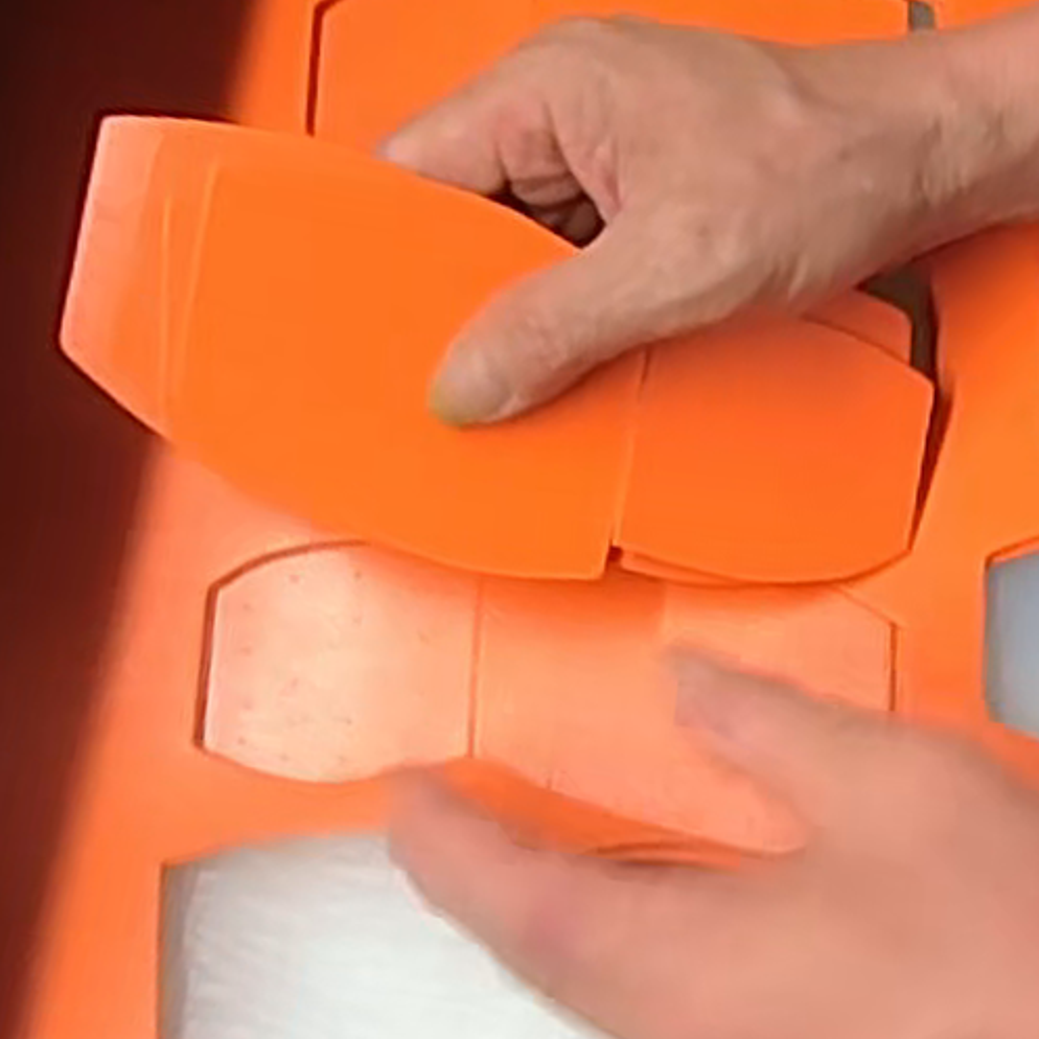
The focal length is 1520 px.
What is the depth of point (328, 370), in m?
0.316
